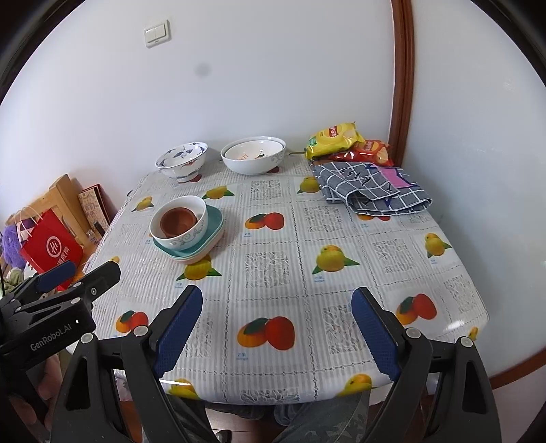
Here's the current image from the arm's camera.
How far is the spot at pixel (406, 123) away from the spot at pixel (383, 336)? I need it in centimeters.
Approximately 79.1 cm

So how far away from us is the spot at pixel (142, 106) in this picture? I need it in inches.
Approximately 20.9 in

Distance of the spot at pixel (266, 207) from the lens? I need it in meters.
Approximately 0.481 m

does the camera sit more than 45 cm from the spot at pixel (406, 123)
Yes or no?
Yes

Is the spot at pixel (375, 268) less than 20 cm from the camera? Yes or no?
No

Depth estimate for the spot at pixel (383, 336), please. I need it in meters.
Approximately 0.076 m

